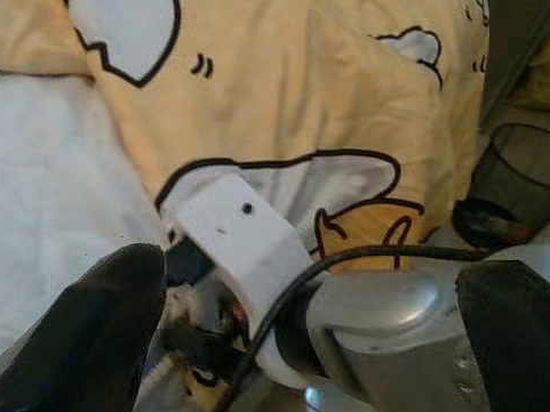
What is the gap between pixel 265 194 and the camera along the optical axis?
343mm

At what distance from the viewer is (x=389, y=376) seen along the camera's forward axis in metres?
0.183

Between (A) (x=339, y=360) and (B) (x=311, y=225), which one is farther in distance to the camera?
(B) (x=311, y=225)

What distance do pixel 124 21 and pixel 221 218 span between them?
0.181m

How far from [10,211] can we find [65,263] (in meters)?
0.044

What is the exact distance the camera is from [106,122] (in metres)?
0.313

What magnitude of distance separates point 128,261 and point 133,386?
2.3 centimetres

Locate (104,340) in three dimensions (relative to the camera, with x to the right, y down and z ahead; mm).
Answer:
(-26, 21, 70)

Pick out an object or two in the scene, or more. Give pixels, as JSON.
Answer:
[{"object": "dark mesh bin", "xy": [533, 180]}]

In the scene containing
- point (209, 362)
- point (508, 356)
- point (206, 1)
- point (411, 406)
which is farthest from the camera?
point (206, 1)

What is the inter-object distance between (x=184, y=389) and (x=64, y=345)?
31.1 cm

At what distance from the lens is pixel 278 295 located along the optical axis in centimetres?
22.7

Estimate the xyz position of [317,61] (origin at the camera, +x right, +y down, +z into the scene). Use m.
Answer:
(0.035, -0.119, 0.385)

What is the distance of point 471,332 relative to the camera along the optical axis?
9.7 cm

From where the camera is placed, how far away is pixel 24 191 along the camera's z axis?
10.80 inches

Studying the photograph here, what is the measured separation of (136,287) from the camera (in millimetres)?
85

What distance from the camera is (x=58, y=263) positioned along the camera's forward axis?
0.260m

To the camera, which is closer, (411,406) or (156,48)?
(411,406)
